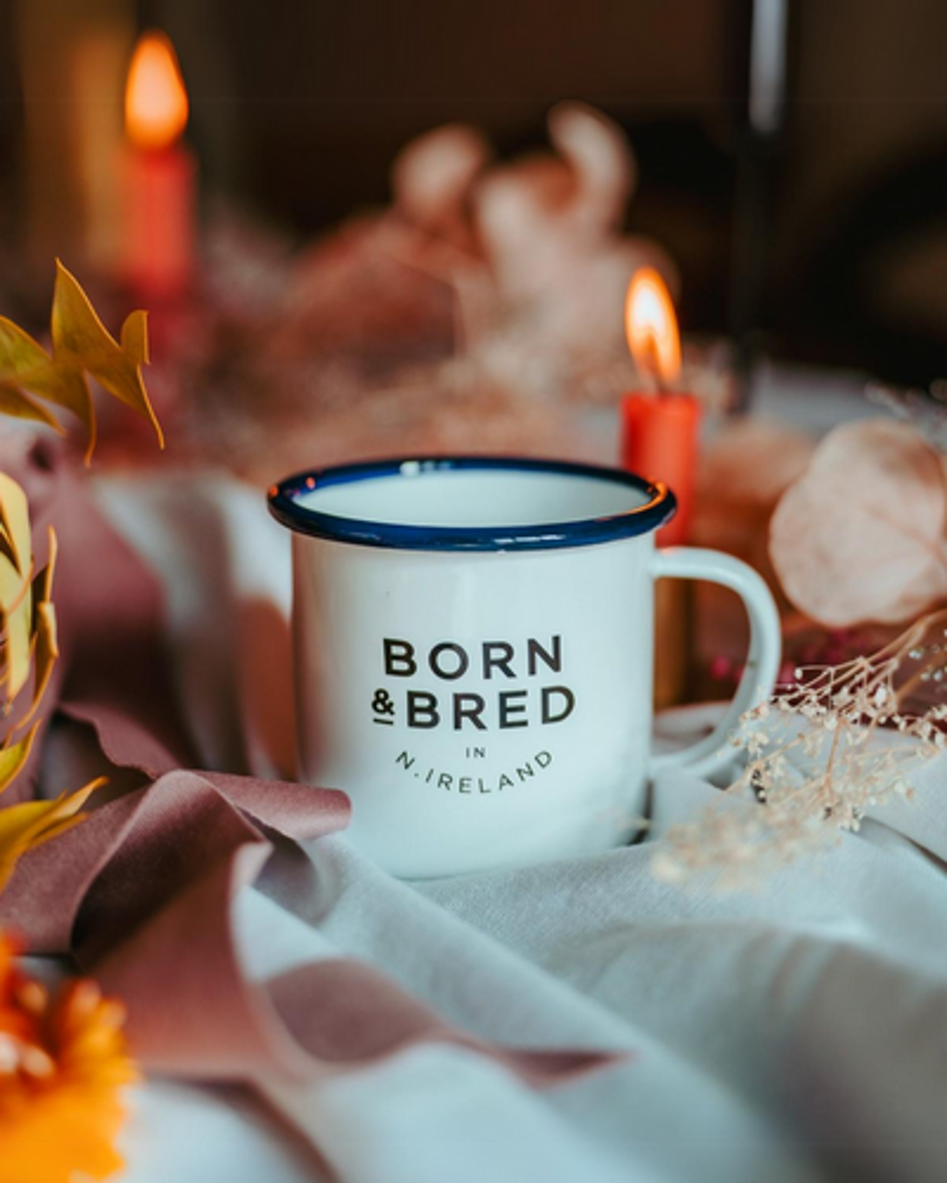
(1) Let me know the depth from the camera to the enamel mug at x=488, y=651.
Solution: The enamel mug at x=488, y=651 sits about 39.0 centimetres away.
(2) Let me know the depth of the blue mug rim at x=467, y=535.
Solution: The blue mug rim at x=467, y=535 sits about 38.2 centimetres away.
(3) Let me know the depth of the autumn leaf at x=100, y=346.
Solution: The autumn leaf at x=100, y=346 sits about 37.1 centimetres away.
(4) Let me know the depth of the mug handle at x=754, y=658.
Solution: The mug handle at x=754, y=658 sits about 42.7 centimetres away.
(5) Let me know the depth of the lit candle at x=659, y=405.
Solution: The lit candle at x=659, y=405 sits about 49.5 centimetres away.
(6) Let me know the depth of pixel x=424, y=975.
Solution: Pixel x=424, y=975 sits about 36.0 centimetres away.
